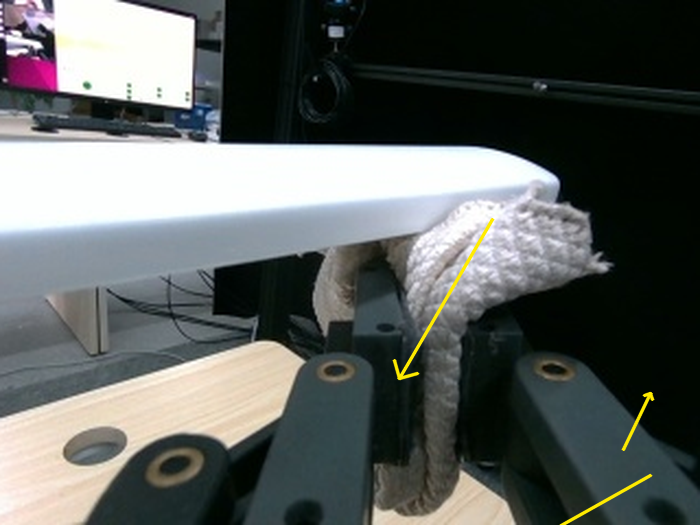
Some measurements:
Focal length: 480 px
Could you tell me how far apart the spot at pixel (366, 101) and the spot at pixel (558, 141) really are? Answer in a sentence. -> The 3D distance between the spot at pixel (366, 101) and the spot at pixel (558, 141) comes to 56.0 cm.
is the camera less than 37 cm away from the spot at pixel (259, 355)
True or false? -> False.
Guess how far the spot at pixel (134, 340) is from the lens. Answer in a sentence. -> Along the camera's viewing axis, the spot at pixel (134, 340) is 183.1 cm out.
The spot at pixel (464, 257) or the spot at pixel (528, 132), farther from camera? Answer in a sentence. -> Of the spot at pixel (464, 257) and the spot at pixel (528, 132), the more distant from the viewpoint is the spot at pixel (528, 132).
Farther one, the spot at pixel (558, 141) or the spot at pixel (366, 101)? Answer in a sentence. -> Of the spot at pixel (558, 141) and the spot at pixel (366, 101), the one sitting further away is the spot at pixel (366, 101).
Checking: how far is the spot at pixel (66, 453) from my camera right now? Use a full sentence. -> The distance from the camera to the spot at pixel (66, 453) comes out to 42.9 cm.
